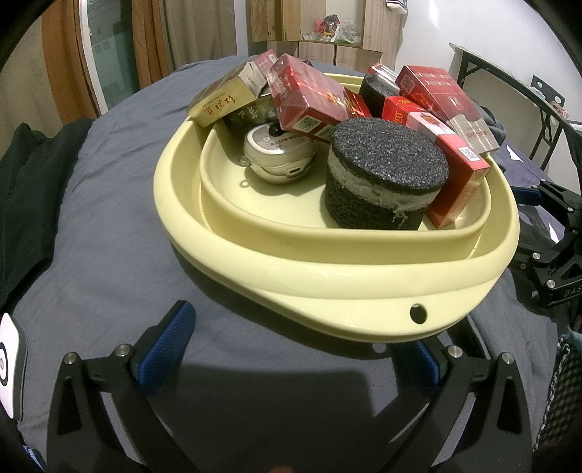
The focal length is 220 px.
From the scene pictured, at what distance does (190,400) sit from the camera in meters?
0.07

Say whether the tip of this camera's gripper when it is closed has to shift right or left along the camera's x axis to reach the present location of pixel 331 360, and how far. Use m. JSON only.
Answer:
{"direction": "right", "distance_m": 0.020}

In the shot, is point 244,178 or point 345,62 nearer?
point 244,178

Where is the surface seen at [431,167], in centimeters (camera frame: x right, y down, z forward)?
(6.7, -3.4, 8.4)

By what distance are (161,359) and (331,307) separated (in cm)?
7.0

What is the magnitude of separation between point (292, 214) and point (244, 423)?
0.363 feet

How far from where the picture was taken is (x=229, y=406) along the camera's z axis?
0.242 ft

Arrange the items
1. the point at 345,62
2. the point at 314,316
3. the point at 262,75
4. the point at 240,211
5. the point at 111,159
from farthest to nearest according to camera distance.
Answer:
the point at 345,62 > the point at 111,159 > the point at 262,75 > the point at 240,211 > the point at 314,316

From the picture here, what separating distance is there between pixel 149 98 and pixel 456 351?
0.44 m

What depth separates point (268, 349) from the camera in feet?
0.29

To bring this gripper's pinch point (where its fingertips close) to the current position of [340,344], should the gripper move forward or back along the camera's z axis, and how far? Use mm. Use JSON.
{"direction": "back", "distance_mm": 41}

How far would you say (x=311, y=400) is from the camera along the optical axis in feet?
0.25

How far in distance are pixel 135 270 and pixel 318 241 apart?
0.342ft

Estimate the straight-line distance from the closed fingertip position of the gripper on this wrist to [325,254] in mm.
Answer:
56

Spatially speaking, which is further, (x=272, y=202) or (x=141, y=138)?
(x=141, y=138)

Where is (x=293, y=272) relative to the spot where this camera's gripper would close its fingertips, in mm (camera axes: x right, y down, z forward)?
(2, -25, -62)

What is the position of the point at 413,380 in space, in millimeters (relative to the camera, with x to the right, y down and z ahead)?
(54, 60, 71)

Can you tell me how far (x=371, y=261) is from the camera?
0.08m

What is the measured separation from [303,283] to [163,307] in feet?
0.26

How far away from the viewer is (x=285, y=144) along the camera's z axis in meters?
0.12

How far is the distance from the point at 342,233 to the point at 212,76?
1.213 feet

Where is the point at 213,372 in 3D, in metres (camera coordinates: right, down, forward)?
(-0.032, 0.058, 0.082)

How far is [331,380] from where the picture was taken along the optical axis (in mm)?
81

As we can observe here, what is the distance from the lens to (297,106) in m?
0.10

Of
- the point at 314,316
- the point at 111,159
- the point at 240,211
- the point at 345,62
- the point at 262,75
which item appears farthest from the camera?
the point at 345,62

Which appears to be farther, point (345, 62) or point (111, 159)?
point (345, 62)

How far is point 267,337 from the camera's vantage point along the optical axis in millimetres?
92
